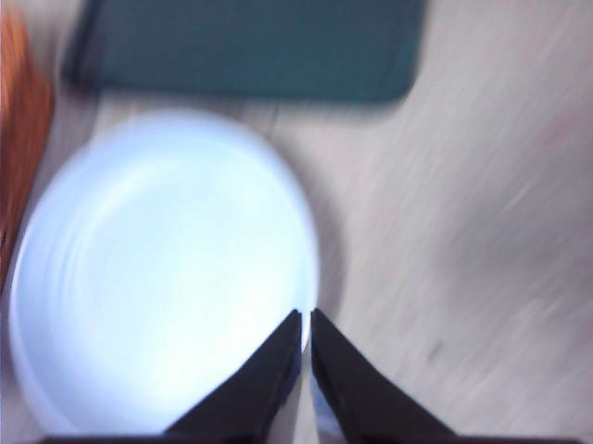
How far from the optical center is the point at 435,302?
0.702 feet

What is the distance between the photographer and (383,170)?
0.782 ft

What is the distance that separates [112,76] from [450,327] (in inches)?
11.13

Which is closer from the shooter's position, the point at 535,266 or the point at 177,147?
the point at 535,266

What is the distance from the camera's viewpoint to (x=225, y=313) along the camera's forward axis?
0.244 meters

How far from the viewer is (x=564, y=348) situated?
7.62 inches

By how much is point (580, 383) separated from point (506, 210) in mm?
86

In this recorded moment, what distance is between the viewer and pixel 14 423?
10.52 inches

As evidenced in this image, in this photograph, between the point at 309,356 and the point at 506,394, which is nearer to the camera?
the point at 309,356

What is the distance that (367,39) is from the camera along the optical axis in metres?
0.255

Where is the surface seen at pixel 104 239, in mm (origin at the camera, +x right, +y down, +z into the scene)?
(-133, 12, 279)

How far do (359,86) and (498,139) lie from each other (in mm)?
83

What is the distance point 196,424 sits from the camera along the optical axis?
0.222 feet

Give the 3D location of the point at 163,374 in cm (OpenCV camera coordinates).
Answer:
(-8.2, 8.9, 24.5)

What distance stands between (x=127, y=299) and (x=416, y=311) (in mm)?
176

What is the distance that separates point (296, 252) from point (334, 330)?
135 mm

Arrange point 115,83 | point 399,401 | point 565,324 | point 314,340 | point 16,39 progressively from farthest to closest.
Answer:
point 115,83
point 16,39
point 565,324
point 314,340
point 399,401

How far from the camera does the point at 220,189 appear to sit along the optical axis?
26.5cm

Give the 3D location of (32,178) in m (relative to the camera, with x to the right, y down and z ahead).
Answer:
(-0.199, -0.031, 0.309)

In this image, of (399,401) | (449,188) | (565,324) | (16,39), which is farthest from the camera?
(16,39)

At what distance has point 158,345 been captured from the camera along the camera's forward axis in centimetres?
25.1

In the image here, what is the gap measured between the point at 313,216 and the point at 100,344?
15.3 centimetres

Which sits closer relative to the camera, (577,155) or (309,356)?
(309,356)
